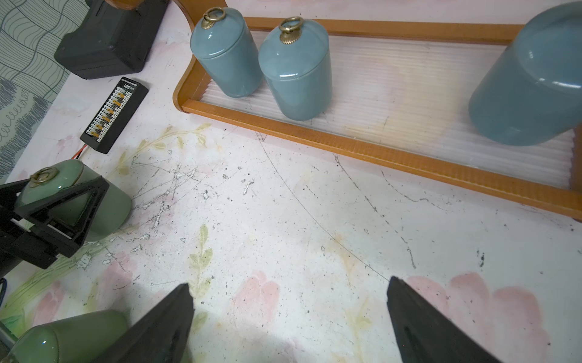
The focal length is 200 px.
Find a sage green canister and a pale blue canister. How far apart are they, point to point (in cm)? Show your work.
Sage green canister: at (69, 173), depth: about 25.5 cm
Pale blue canister: at (223, 47), depth: about 23.8 cm
Gap in the image plane: about 24.1 cm
Depth gap = 25.5 - 23.8 = 1.7 cm
Total distance = sqrt(gap in the image plane^2 + depth gap^2) = sqrt(24.1^2 + 1.7^2) = 24.2 cm
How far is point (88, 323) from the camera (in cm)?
23.5
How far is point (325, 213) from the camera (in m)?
0.242
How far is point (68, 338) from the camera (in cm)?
20.9
